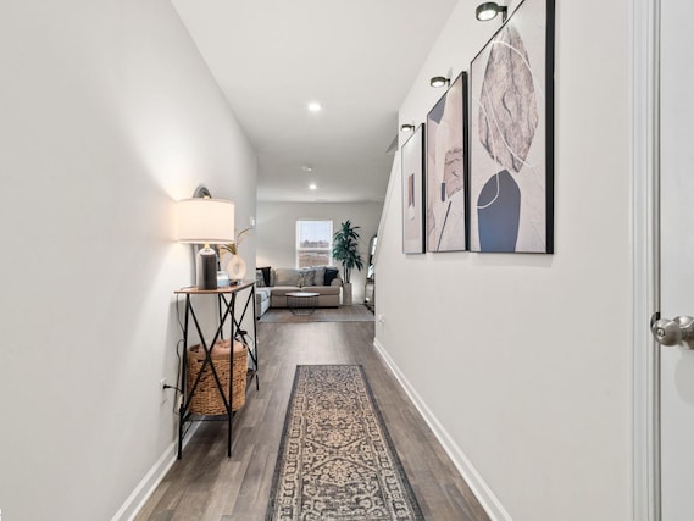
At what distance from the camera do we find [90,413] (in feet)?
4.60

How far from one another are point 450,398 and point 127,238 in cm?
181

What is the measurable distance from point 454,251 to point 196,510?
1.72m

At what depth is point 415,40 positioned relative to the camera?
2510 mm

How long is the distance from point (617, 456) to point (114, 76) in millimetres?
2080

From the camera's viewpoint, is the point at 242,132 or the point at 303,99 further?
the point at 242,132

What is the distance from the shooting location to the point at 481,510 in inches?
65.7

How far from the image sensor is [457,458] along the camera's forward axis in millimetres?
2024

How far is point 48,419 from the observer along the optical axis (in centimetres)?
119

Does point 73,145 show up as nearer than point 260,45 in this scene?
Yes

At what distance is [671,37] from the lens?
2.75ft

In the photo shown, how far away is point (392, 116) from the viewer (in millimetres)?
3842

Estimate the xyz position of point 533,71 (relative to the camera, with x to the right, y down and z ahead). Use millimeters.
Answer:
(638, -646, 1333)

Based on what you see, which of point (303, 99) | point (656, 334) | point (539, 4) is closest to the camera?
point (656, 334)

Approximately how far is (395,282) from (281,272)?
5.86 meters

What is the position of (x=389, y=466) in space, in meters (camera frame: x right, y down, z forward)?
(0.22, 1.06, 2.03)

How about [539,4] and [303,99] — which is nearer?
[539,4]

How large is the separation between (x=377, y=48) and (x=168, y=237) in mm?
1782

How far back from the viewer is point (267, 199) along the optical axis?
9524 millimetres

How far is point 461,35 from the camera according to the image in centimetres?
208

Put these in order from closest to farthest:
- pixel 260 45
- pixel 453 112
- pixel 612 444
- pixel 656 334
1. pixel 656 334
2. pixel 612 444
3. pixel 453 112
4. pixel 260 45

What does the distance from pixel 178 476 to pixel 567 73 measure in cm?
238

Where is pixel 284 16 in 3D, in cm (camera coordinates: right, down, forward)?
(-35, -139, 226)
